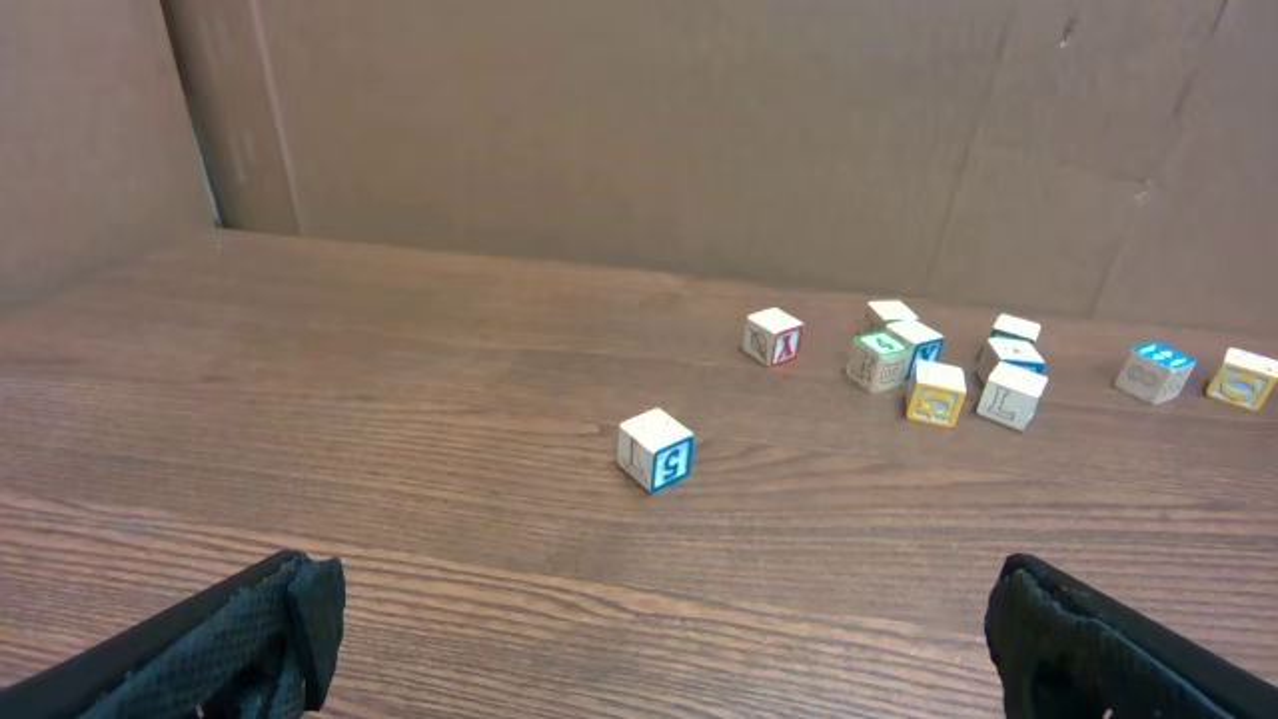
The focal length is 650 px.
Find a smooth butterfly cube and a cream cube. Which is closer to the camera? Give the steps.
Smooth butterfly cube: pixel (653, 440), depth ≈ 34.9 cm
Cream cube: pixel (1013, 386), depth ≈ 41.8 cm
Comparison: 34.9 < 41.8
Closer: smooth butterfly cube
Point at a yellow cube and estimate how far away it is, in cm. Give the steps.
Location: (939, 382)
Opposite edges: (931, 424), (943, 364)
Apparent size = sqrt((943 - 931)^2 + (424 - 364)^2) = 61 px
Real size ≈ 4.1 cm
Distance from the camera = focal length * real size / apparent size = 650 * 4.1 / 61 = 43.7 cm
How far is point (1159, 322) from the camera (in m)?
0.584
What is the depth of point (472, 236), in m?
0.679
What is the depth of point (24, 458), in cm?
35.7
